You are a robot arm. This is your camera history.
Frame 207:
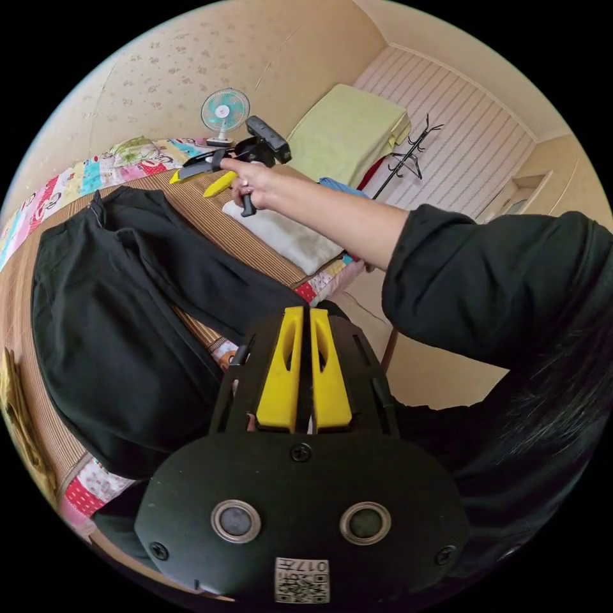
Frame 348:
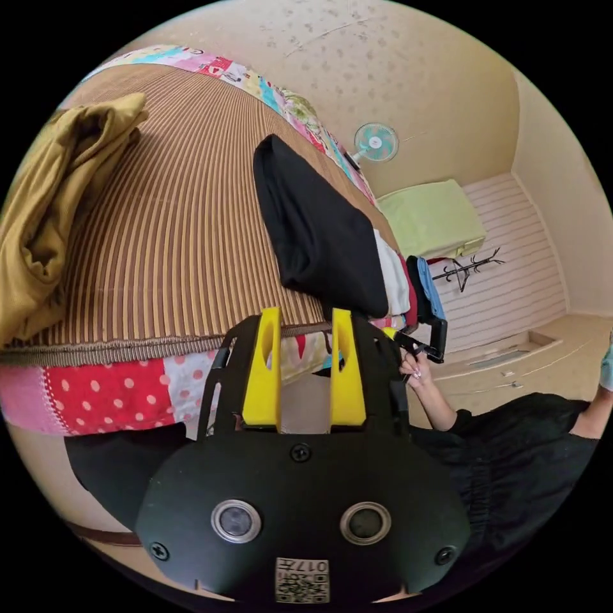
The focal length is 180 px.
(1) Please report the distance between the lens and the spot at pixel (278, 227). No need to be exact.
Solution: 22 cm
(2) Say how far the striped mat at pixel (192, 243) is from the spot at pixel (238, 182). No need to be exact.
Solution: 13 cm
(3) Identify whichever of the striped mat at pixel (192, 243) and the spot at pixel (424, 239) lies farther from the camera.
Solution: the spot at pixel (424, 239)
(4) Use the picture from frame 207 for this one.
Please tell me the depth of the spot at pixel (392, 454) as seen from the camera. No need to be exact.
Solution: 4 cm
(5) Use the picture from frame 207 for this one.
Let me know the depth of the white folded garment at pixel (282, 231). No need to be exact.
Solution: 43 cm
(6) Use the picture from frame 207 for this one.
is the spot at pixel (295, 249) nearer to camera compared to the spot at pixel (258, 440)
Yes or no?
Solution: no
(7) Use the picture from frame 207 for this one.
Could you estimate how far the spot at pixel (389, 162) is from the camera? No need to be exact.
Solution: 132 cm
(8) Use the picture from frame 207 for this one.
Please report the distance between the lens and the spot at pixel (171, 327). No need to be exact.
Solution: 22 cm
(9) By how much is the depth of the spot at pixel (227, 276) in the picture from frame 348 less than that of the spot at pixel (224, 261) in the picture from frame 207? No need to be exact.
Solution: 15 cm
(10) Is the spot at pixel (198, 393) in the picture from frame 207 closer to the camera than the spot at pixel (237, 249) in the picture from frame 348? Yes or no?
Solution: no
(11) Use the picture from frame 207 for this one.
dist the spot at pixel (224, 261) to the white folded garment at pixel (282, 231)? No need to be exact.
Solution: 18 cm
